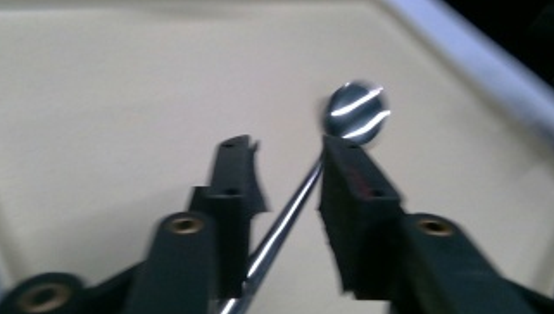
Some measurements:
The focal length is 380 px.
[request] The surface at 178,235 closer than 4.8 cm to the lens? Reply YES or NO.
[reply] NO
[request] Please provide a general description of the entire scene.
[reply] A shiny metal spoon lies diagonally on a pale, plain surface. Two dark gripper fingers extend into the view from the bottom, on either side of the spoon's handle. A pale raised edge and a dark area are visible at the upper right.
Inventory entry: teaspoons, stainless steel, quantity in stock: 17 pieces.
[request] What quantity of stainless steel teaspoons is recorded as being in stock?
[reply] 17 pieces
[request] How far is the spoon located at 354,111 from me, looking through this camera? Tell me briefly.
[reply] Around 23.4 cm.
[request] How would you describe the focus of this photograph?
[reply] The image is soft and somewhat blurry throughout.
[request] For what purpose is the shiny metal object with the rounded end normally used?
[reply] Stirring, scooping or eating food
